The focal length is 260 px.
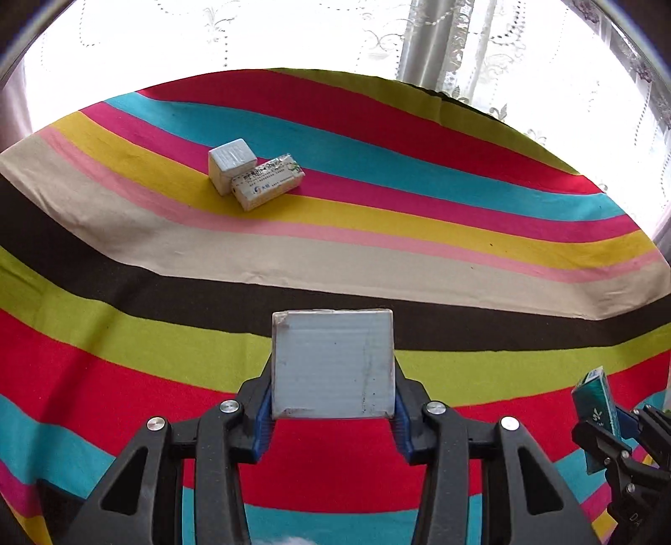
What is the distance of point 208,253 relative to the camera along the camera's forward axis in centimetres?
21.1

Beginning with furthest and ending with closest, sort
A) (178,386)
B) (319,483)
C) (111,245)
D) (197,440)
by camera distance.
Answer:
1. (111,245)
2. (178,386)
3. (319,483)
4. (197,440)

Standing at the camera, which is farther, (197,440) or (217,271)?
(217,271)

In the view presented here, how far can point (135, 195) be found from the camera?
0.612 feet

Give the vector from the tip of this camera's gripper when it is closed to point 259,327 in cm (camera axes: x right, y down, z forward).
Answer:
(-4.8, -0.8, 4.1)

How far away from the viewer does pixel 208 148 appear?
253mm

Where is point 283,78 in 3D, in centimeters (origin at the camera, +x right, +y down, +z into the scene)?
(-6.3, -28.2, 25.6)

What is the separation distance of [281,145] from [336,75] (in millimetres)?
130

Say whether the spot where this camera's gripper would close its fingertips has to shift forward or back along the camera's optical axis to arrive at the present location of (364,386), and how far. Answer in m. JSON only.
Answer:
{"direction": "back", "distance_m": 0.046}

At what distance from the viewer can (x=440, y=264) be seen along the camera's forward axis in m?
0.235

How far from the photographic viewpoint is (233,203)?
0.246 m

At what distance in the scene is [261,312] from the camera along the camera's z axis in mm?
179

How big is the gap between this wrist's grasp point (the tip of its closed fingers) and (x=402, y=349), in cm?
6.6

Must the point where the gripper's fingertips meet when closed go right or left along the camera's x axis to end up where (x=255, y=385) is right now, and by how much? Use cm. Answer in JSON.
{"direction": "left", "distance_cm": 2.8}

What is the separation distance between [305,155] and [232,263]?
6.92 inches

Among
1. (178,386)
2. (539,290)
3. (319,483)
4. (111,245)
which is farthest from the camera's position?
(539,290)

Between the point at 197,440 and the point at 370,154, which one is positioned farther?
the point at 370,154

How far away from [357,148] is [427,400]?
31.8 cm

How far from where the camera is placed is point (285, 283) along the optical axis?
0.652 ft

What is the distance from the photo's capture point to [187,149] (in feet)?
0.777

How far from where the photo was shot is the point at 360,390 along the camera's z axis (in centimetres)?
8.4

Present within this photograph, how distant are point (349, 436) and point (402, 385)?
2.61 inches

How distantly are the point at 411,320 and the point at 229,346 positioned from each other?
132 mm

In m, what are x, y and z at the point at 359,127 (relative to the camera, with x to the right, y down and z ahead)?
(0.039, -0.219, 0.300)

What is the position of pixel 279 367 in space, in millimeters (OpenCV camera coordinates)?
(-18, 27, 86)

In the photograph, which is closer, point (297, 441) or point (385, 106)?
point (297, 441)

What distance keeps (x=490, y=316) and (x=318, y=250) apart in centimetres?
16.8
